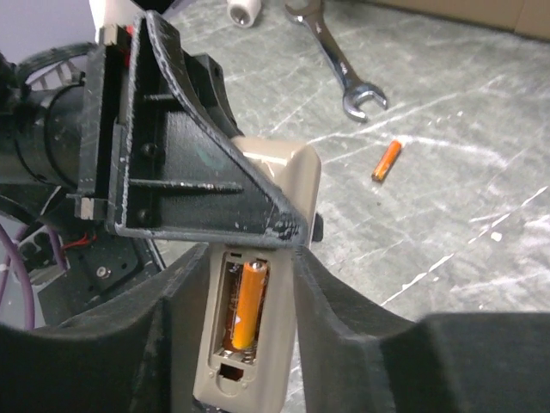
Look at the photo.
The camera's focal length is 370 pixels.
Prompt: Along the tool's pointing axis, how far past the tip is the steel wrench at <362, 90>, in inches? A rough figure will do.
Response: About 11 in

Prompt: What side-to-side motion aligns the claw with the steel wrench at <362, 90>, in inches? A rough figure will do.
Response: Right 4 in

